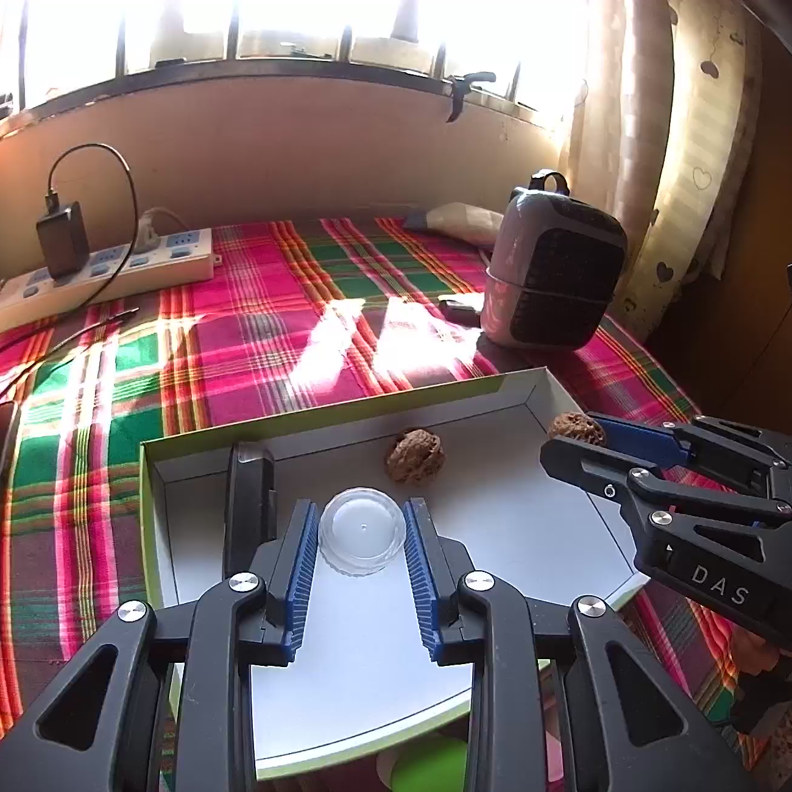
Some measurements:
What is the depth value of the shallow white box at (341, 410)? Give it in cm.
18.3 cm.
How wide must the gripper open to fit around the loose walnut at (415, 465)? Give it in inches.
1.0 in.
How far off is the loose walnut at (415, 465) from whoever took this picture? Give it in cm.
17.7 cm.
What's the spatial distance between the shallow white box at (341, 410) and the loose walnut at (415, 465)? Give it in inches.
1.8 in.
